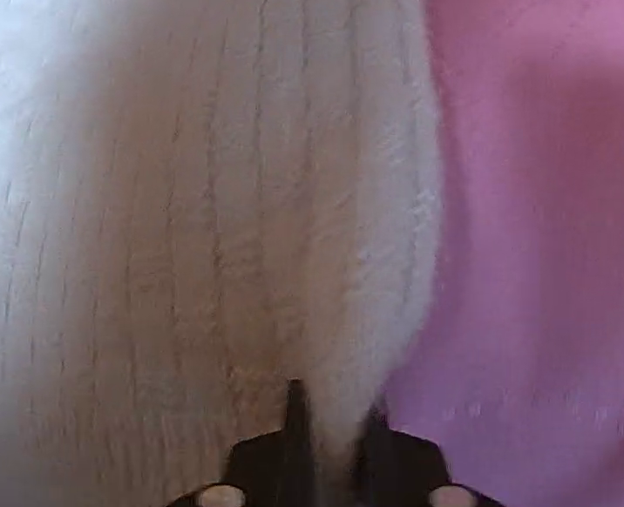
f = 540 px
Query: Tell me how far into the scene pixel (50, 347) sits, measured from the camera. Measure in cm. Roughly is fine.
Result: 18 cm from the camera.
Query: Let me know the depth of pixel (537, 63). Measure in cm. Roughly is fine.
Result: It's 17 cm away.
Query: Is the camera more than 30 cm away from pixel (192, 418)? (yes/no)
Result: no
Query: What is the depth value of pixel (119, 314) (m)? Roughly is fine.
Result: It's about 0.18 m away.
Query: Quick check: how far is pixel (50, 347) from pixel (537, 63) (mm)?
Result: About 206 mm.
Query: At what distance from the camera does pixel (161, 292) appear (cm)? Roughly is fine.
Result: Around 17 cm.
